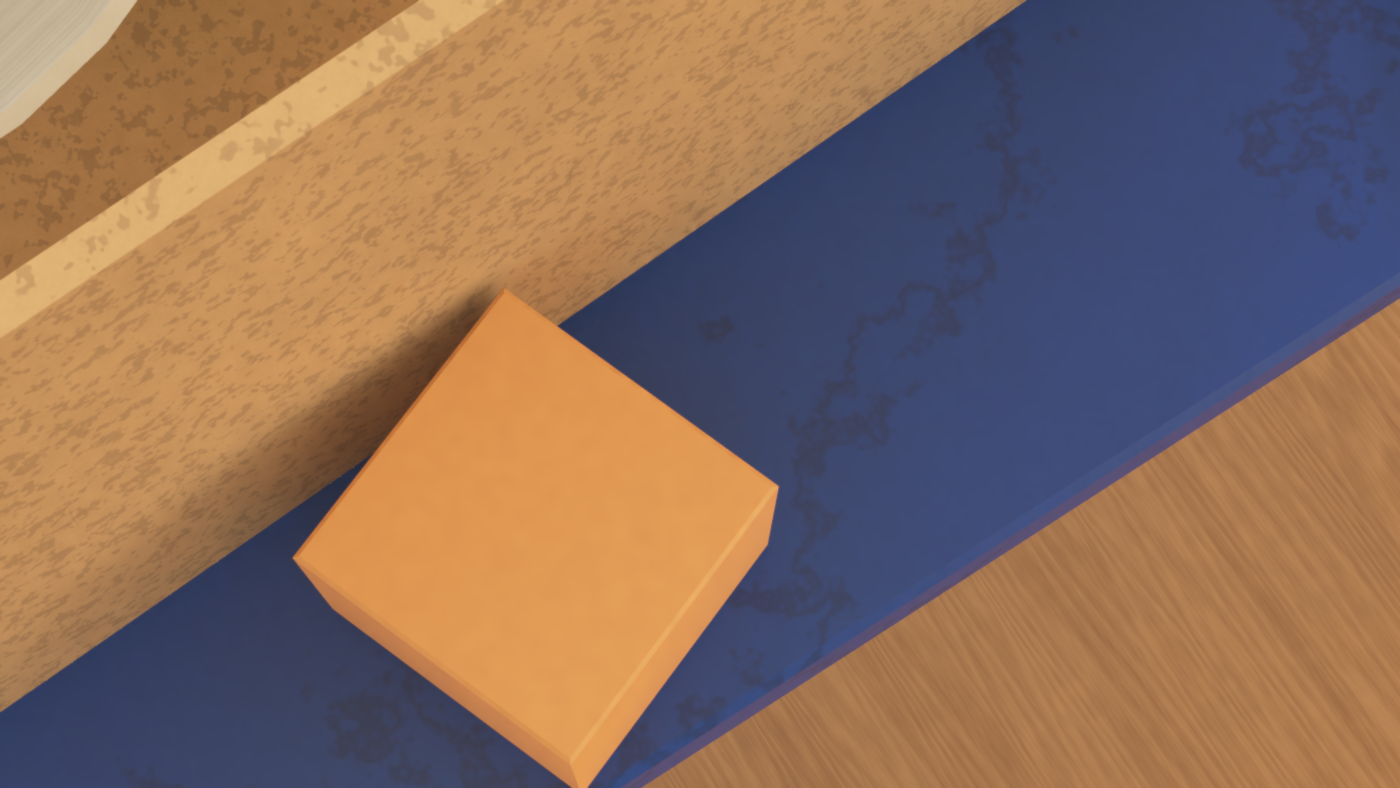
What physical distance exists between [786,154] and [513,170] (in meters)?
0.110

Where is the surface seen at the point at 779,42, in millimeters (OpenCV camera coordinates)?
(13, -58, 460)

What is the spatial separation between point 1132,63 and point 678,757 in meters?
0.161

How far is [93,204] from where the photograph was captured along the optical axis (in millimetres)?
529

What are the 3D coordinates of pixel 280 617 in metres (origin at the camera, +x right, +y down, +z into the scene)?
(-0.078, 0.041, 0.515)

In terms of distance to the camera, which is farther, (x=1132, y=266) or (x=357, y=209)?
(x=1132, y=266)

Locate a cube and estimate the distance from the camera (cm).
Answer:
[541, 539], 46.0 cm

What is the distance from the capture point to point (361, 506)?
0.461 meters

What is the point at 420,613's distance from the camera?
457mm

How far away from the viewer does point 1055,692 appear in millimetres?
1149

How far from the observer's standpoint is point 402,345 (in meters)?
0.472

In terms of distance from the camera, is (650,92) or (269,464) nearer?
(650,92)

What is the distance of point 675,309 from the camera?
0.529m

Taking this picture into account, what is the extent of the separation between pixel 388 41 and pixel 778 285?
0.590ft

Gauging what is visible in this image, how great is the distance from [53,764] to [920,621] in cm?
68.1

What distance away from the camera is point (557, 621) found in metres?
0.457

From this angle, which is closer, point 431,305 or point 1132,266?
point 431,305

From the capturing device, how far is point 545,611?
457 mm
